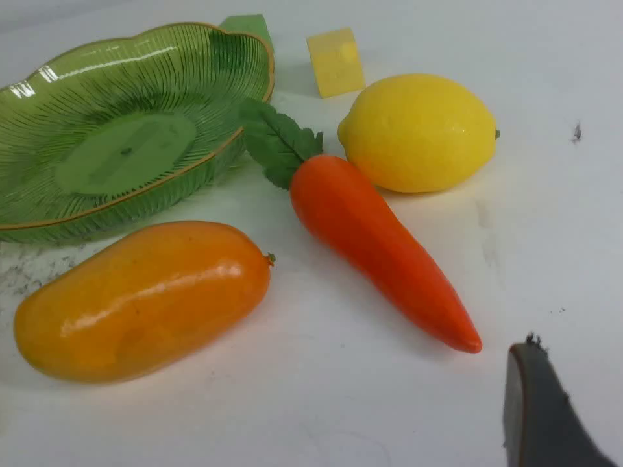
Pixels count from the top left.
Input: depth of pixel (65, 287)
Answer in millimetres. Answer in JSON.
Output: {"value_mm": 274}
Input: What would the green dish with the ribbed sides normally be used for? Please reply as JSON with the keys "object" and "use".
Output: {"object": "green dish", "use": "holding or serving food"}
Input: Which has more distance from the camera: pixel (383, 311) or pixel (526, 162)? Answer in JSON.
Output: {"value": "pixel (526, 162)"}
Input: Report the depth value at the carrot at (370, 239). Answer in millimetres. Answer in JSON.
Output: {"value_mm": 273}
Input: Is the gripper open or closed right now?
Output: It isn't possible to tell, because only one dark part that looks like a gripper finger is visible, at the lower right.
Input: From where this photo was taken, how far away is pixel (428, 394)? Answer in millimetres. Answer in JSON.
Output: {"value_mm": 244}
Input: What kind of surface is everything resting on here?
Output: Everything is resting on a flat, white surface with a few smudges and dark marks.
